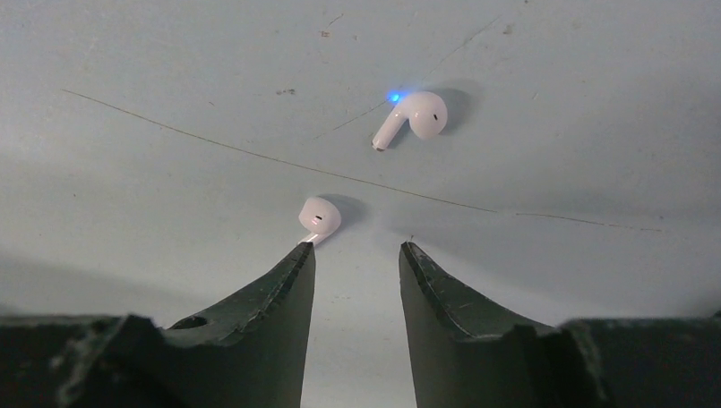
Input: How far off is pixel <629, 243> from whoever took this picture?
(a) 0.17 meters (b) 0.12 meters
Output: a
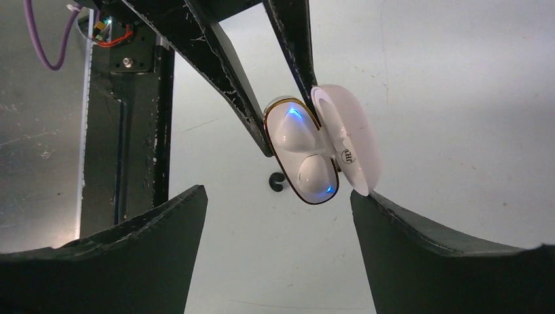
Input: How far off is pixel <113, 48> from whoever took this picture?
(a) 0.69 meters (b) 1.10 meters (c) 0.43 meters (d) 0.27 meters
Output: c
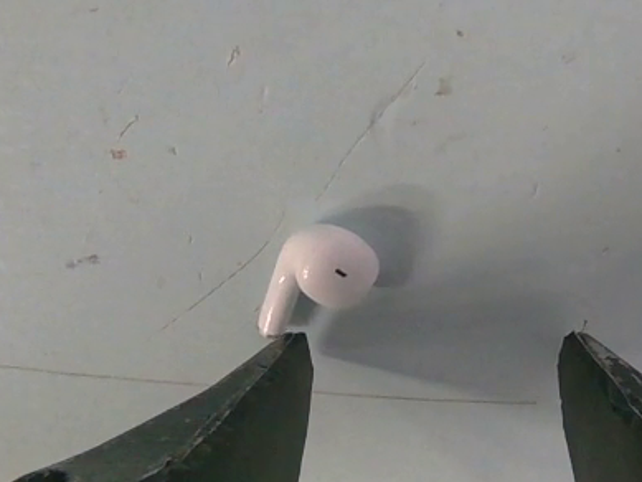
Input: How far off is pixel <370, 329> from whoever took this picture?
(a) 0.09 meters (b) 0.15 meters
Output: b
